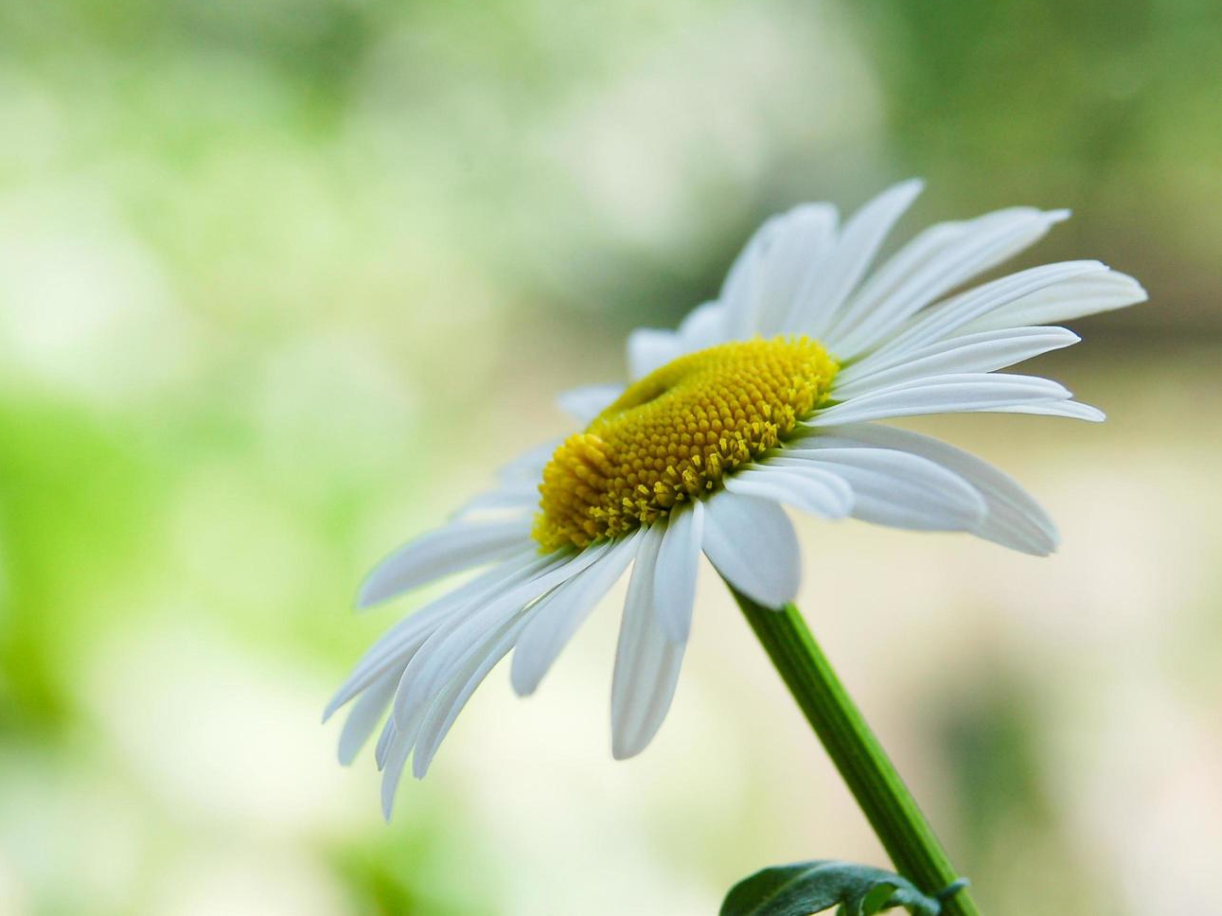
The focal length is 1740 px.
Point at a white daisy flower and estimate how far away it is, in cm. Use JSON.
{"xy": [734, 460], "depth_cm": 10.5}
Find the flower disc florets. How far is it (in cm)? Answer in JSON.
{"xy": [680, 435], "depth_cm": 10.6}
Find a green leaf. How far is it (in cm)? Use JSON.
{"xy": [824, 892], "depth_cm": 9.0}
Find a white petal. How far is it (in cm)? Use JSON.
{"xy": [943, 397], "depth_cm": 9.3}
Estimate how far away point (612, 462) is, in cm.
11.0
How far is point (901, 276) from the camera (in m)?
0.118
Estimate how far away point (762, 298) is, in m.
0.128
